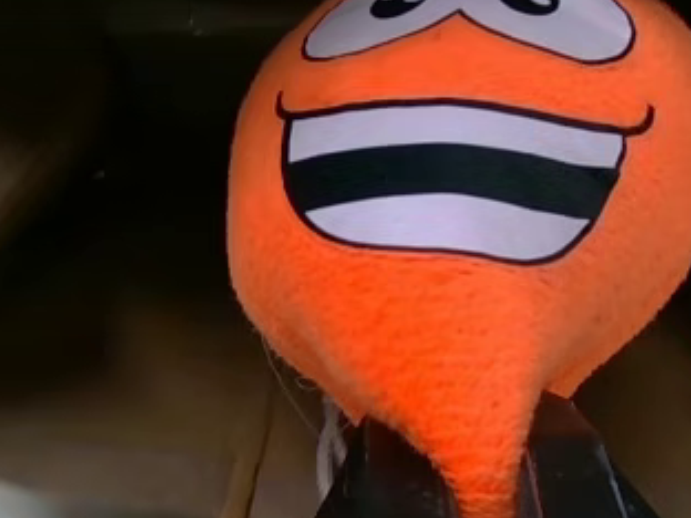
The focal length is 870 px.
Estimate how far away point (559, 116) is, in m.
0.099
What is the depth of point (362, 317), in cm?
8.8
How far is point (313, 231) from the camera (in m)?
0.095
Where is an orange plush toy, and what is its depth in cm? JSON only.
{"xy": [483, 144], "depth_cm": 9.5}
